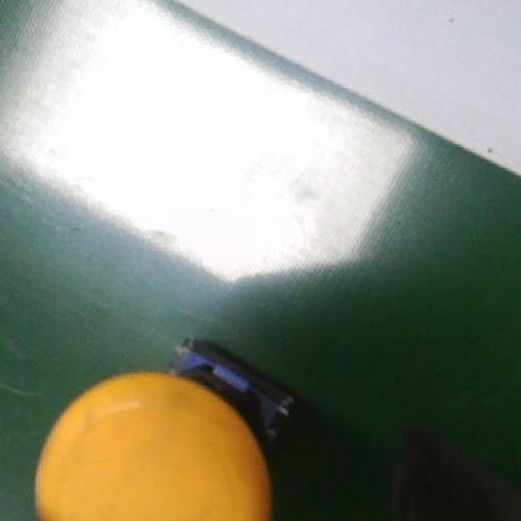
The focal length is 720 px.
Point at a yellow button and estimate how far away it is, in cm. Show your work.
Pixel: (155, 486)
Edge pixels: (37, 498), (270, 498)
Span in pixels = 270 − 37 = 233 px
True span ≈ 3.6 cm
Depth = focal length × true span / span in pixels = 720 × 3.6 / 233 = 11.1 cm
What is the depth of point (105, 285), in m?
0.189
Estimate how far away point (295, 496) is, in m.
0.180
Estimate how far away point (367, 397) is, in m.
0.177
